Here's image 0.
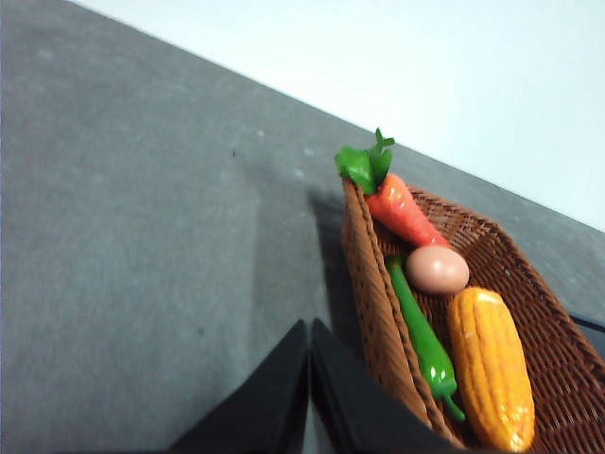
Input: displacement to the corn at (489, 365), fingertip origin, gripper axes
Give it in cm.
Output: right by 11.4 / down by 10.8 / forward by 12.3
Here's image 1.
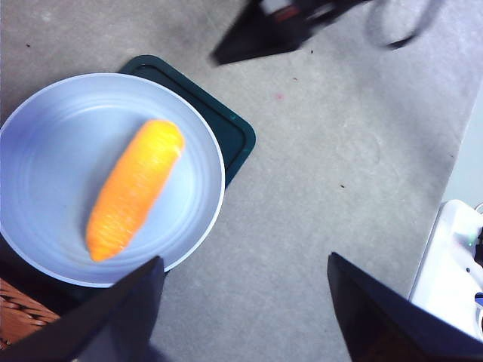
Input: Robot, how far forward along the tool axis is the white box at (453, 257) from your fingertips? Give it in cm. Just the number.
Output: 26.4
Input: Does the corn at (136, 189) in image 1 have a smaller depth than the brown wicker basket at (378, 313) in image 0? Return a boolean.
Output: false
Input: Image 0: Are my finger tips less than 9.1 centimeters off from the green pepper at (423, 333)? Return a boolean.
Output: false
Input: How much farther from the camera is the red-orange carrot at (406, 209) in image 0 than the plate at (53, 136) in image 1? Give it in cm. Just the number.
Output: 6.2
